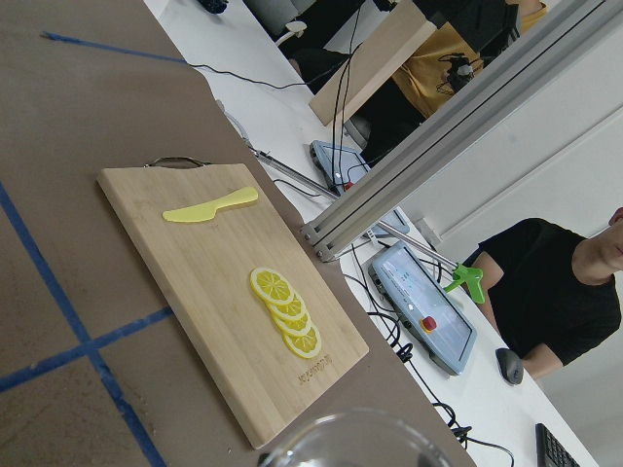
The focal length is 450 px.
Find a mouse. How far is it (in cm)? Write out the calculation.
Pixel: (511, 369)
Endpoints: (506, 348), (515, 383)
Apparent size = √((515 − 506)² + (383 − 348)²) = 36 px
Real size ≈ 9.1 cm
Distance from the camera = focal length × real size / apparent size = 450 × 9.1 / 36 = 113.8 cm
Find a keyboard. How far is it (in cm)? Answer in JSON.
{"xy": [552, 452], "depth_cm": 103.2}
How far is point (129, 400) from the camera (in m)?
0.375
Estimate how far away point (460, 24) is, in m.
1.103
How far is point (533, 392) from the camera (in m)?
1.209
